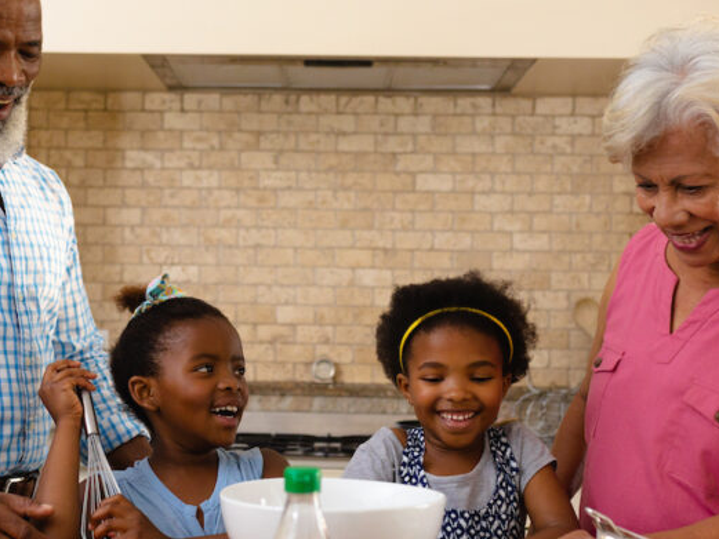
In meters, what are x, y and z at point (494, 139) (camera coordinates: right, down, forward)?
(0.43, -0.41, 3.76)

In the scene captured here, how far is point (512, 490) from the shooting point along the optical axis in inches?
69.7

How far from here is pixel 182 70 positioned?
11.2 ft

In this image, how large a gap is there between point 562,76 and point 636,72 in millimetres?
1971

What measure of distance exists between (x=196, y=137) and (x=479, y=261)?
3.24 feet

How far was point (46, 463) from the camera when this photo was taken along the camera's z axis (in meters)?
1.51

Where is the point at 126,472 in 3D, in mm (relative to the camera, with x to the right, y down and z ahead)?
(-363, 316, 1788)

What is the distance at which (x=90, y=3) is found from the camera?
122 inches

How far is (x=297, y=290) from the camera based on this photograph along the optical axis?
374 centimetres

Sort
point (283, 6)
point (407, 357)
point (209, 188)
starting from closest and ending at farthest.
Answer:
1. point (407, 357)
2. point (283, 6)
3. point (209, 188)

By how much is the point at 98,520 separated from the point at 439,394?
57cm

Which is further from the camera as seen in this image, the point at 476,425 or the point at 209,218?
the point at 209,218

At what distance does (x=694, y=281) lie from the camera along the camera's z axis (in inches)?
65.9

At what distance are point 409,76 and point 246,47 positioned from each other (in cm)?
59

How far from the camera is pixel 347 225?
3761 millimetres

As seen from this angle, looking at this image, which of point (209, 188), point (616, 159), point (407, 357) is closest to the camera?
point (616, 159)

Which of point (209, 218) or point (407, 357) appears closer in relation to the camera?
point (407, 357)

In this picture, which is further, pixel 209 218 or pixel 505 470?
pixel 209 218

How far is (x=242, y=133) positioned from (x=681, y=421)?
2.37 meters

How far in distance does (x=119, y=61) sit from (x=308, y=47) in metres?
0.55

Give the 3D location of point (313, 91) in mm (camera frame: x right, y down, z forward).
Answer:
(-147, -567, 3737)

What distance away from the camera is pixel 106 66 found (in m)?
3.33

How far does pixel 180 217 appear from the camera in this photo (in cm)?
373
